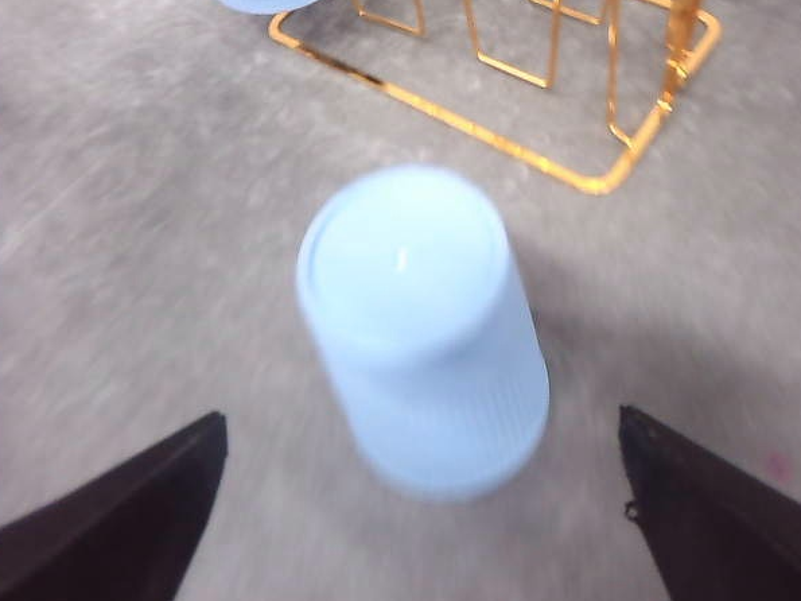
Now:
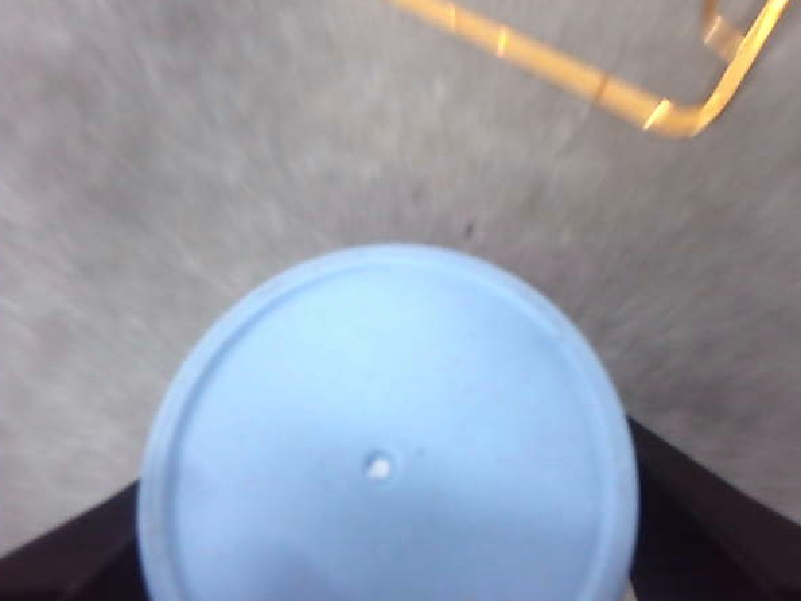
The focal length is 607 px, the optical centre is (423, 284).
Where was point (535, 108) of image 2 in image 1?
[489, 171]
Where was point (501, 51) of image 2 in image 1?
[468, 134]
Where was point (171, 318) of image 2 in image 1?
[189, 300]
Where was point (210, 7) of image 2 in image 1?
[257, 91]
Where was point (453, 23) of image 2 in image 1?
[435, 114]
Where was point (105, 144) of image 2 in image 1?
[157, 174]
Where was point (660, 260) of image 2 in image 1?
[574, 274]
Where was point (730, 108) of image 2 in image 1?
[624, 180]
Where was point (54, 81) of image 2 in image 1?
[123, 128]
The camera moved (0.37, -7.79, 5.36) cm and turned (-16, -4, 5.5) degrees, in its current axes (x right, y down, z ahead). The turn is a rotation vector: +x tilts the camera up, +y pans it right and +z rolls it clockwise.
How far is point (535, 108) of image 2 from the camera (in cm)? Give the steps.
Match in image 1: (489, 171)
Lens distortion: small
Corrected for the turn = (489, 171) rotated by (16, 4, -5.5) degrees = (520, -30)
Disparity in y = -30 - 108 = -138 px
Pixels from centre = -30 - 284 = -314 px
Depth = (focal length × move down - pixels from centre × move ahead) / disparity = (607 × (-7.79) - (-314) × 5.36) / (-138) = (-4728.53 - (-1683.04)) / (-138) = -3045.49 / (-138) = 22.1 cm
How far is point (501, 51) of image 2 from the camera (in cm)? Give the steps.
Match in image 1: (468, 134)
Lens distortion: small
Corrected for the turn = (468, 134) rotated by (16, 4, -5.5) degrees = (494, -73)
Disparity in y = -73 - 51 = -124 px
Pixels from centre = -73 - 284 = -357 px
Depth = (focal length × move down - pixels from centre × move ahead) / disparity = (607 × (-7.79) - (-357) × 5.36) / (-124) = (-4728.53 - (-1913.52)) / (-124) = -2815.01 / (-124) = 22.7 cm
